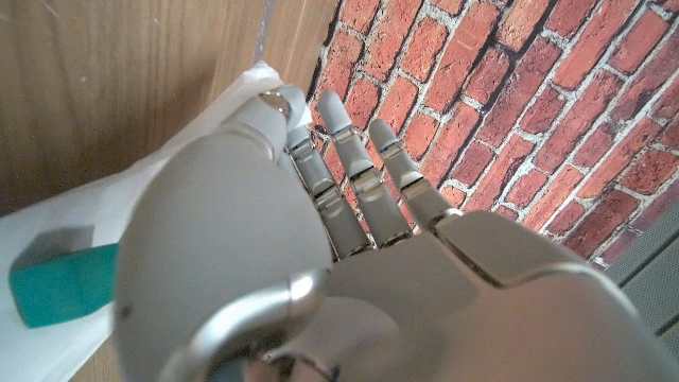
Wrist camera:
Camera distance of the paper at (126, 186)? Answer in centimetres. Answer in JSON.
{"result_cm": 11.1}
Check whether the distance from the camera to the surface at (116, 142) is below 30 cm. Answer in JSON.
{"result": true}
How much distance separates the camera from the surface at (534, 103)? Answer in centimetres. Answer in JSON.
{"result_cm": 46.6}
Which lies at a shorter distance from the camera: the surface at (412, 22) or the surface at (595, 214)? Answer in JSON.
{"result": "surface at (412, 22)"}
